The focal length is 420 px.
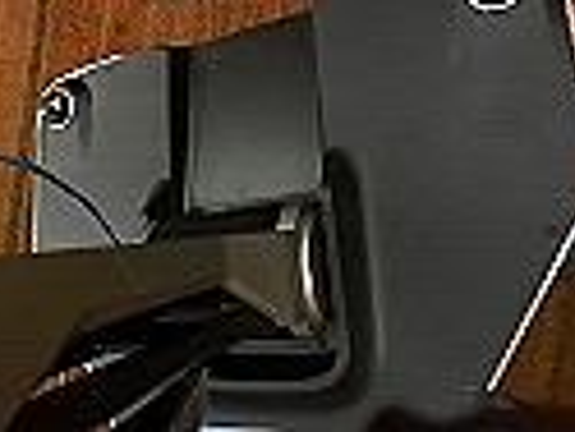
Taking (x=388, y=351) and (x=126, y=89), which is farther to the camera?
(x=126, y=89)

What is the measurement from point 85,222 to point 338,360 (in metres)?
0.36

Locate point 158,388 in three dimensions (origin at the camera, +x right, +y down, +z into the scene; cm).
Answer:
(-5.8, 7.9, 18.7)

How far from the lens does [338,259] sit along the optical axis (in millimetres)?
372

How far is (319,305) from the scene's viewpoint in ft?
1.11

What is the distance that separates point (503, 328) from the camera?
0.34 m

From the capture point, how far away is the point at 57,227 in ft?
1.78

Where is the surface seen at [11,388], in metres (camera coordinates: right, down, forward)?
(-0.081, 0.051, 0.119)

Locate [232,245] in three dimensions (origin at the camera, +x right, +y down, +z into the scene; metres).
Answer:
(-0.036, 0.019, 0.269)

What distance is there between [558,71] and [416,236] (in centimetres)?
18.4

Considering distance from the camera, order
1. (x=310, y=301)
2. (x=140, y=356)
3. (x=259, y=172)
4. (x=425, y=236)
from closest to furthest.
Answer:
(x=140, y=356) < (x=310, y=301) < (x=425, y=236) < (x=259, y=172)

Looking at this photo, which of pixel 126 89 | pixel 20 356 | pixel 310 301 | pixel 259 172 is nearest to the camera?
pixel 20 356

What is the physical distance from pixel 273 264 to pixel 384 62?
0.24 metres

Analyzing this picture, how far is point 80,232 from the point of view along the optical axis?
1.720 feet

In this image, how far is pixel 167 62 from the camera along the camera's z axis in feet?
1.68

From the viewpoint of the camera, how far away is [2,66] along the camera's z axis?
96.8cm

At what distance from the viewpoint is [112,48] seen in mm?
853

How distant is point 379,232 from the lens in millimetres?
382

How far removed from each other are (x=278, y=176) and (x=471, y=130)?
0.639 feet

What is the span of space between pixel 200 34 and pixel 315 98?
1.421 ft

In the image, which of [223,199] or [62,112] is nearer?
[223,199]

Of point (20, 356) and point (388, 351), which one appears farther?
point (388, 351)

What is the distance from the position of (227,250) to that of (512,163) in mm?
261
